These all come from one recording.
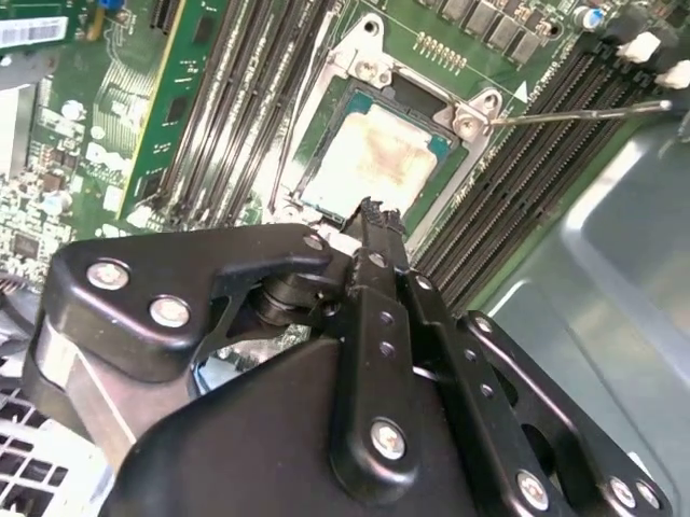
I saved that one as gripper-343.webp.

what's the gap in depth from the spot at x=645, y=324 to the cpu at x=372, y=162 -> Around 1.3 inches.
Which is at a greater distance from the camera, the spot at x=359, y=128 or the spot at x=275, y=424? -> The spot at x=359, y=128.
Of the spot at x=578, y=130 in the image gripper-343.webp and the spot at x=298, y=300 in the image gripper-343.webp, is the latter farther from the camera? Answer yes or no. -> No.
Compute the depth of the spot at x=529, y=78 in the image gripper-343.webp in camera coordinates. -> Around 6.6 inches.
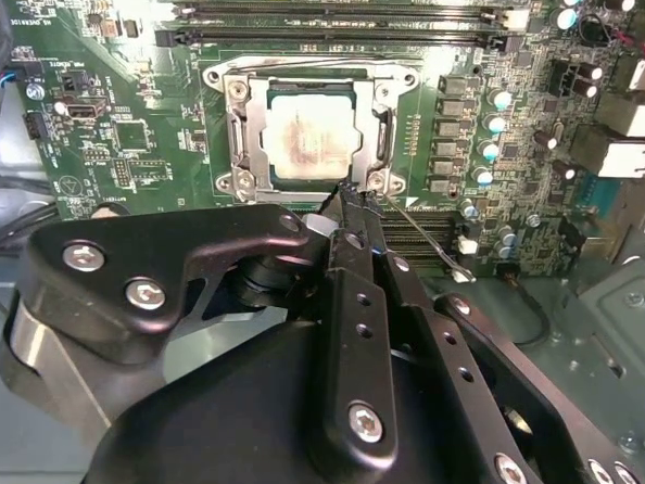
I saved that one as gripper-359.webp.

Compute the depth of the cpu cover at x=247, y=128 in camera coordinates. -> Around 8.3 inches.
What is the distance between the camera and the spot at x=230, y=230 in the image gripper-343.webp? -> Around 3.9 inches.
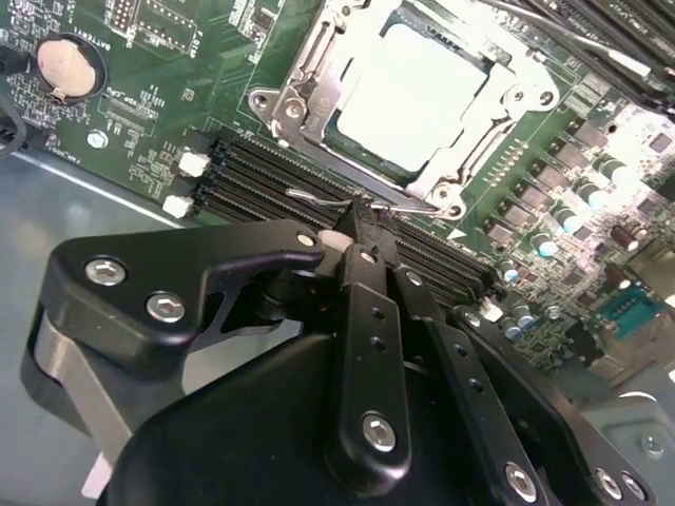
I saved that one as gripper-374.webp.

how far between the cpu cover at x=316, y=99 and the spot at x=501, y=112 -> Around 2.8 inches.
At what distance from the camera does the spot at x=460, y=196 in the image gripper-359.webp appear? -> Around 9.4 inches.
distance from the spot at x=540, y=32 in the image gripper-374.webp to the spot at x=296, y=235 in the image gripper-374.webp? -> Around 4.6 inches.
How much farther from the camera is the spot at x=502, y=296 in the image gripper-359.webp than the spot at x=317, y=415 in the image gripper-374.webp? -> 7.4 inches.
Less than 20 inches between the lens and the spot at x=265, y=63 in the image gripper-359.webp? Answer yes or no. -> Yes.
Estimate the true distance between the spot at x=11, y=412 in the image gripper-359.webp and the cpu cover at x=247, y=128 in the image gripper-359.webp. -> Around 6.6 inches.
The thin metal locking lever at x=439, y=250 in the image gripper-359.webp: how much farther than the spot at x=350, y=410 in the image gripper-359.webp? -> Around 7.2 inches.
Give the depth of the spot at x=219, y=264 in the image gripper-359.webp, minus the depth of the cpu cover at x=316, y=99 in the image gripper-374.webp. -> -2.4 inches.
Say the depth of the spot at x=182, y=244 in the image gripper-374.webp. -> Around 3.4 inches.
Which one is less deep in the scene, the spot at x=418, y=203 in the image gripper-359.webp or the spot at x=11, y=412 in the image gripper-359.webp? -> The spot at x=11, y=412 in the image gripper-359.webp.
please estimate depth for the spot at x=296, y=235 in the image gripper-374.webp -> Around 4.3 inches.
